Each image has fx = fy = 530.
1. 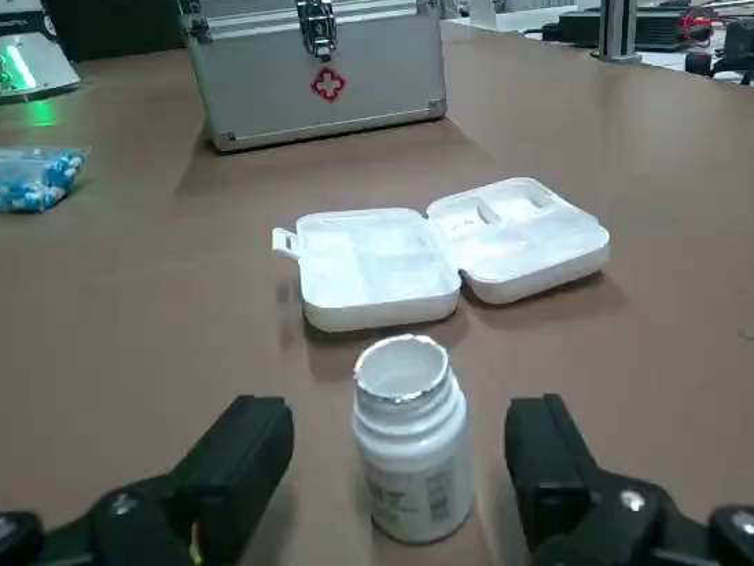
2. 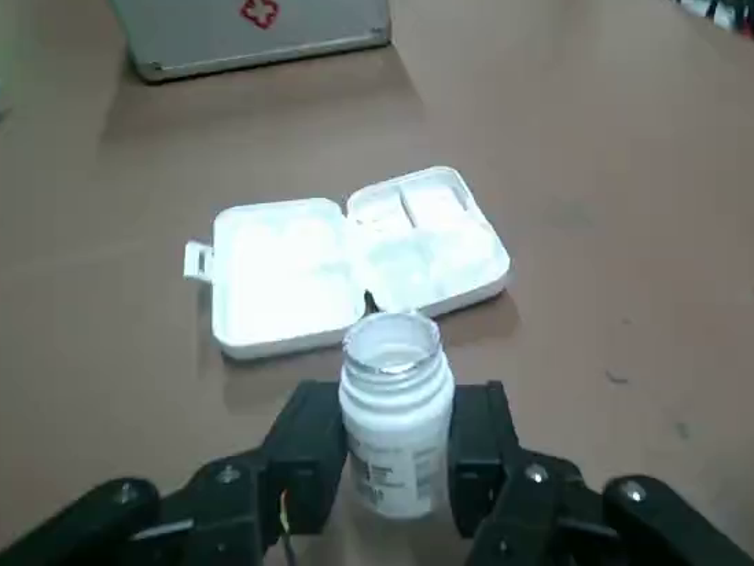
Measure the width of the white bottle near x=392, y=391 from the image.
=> about 2.7 centimetres
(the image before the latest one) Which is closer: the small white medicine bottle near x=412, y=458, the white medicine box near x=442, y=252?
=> the small white medicine bottle
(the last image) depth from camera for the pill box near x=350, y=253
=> about 30.4 centimetres
